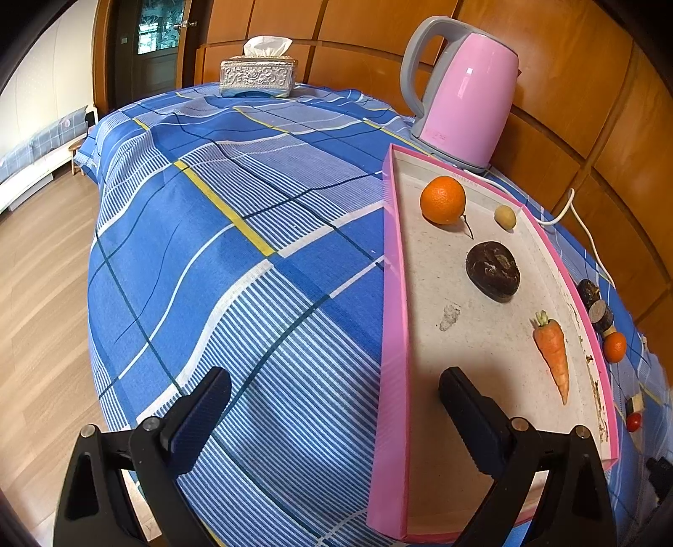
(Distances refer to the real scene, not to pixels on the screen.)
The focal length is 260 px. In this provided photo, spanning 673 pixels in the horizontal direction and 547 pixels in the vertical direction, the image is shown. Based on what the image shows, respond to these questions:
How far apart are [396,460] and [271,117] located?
437 mm

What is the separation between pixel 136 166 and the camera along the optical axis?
0.19 m

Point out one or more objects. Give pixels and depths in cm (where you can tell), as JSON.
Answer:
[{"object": "small yellowish fruit", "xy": [504, 216], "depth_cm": 23.2}, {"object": "tissue box", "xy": [258, 75]}, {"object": "carrot", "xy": [552, 356], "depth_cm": 12.8}, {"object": "kettle", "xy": [462, 88], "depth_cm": 24.7}, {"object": "pink tray", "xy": [393, 294]}]

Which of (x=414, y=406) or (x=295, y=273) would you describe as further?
(x=295, y=273)

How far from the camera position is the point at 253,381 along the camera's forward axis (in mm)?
116

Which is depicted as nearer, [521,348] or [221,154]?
[521,348]

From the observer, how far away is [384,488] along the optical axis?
6.9 cm

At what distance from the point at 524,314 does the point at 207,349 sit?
22.3 cm

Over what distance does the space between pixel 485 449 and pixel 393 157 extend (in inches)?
10.39

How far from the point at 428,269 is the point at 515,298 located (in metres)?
0.08

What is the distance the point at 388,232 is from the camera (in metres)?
0.15

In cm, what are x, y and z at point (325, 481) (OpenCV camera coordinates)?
(-0.4, 8.4, 9.4)

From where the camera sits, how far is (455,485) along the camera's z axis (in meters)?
0.08

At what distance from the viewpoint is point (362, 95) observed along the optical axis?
52.7cm

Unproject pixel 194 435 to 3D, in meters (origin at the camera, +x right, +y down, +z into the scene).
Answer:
(-0.048, 0.049, 0.069)

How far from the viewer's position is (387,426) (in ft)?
0.28

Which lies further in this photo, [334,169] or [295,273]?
[334,169]

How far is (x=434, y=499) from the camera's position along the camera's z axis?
0.256 feet
